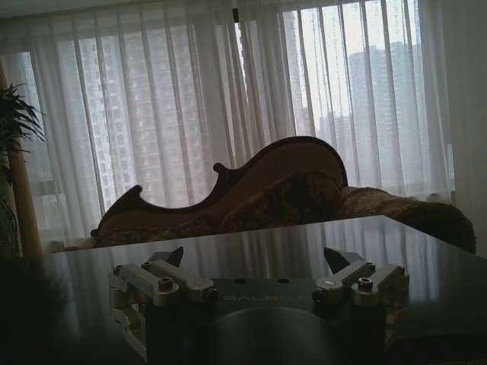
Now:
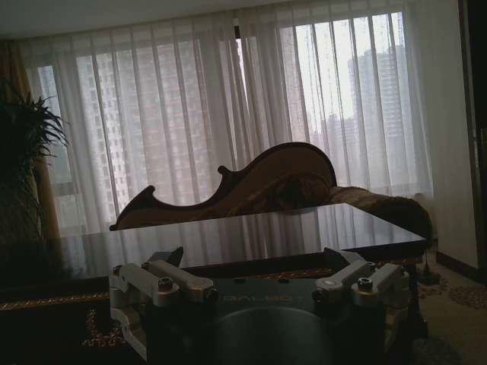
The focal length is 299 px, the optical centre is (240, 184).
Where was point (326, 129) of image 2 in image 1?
[333, 123]
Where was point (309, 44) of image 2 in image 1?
[315, 28]
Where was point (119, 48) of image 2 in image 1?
[104, 32]
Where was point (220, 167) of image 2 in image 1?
[216, 165]
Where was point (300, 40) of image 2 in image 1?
[305, 24]
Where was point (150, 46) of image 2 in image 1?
[139, 31]
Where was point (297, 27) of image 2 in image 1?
[302, 10]
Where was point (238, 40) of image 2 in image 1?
[237, 24]
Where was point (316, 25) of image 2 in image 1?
[323, 7]
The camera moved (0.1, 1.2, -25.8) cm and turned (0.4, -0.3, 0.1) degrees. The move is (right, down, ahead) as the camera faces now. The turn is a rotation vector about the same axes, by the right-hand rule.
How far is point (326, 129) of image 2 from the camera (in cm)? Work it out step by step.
Same point in image 1: (333, 123)
Lens distortion: small
Without the rotation = (333, 123) rotated by (-0.4, 0.3, -0.1) degrees = (334, 125)
Disparity in x = 334 - 326 = 8 px, too small to triangulate
Depth ≈ 277.2 cm
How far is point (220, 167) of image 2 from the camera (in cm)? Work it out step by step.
Same point in image 1: (216, 165)
Lens distortion: small
Without the rotation = (216, 165) rotated by (-0.4, 0.3, -0.1) degrees = (218, 167)
Disparity in x = 218 - 220 = -2 px, too small to triangulate
Depth ≈ 220.3 cm
